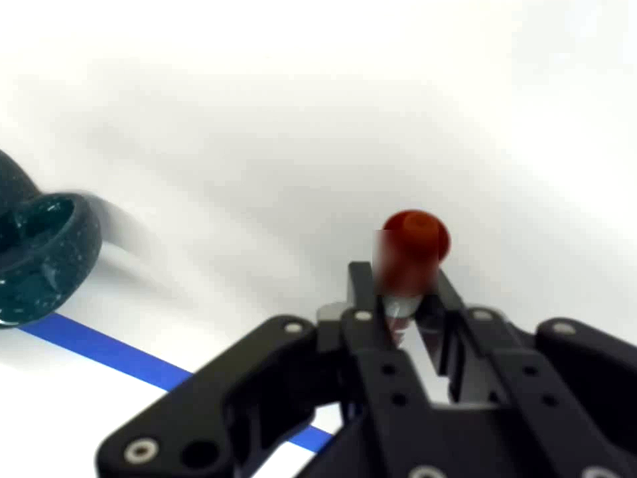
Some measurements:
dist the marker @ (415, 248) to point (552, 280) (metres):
0.19
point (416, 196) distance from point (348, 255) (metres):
0.05
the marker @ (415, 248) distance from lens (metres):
0.14
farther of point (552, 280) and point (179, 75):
point (552, 280)
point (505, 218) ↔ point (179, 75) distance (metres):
0.18
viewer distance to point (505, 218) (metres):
0.27
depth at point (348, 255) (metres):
0.27
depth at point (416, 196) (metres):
0.26
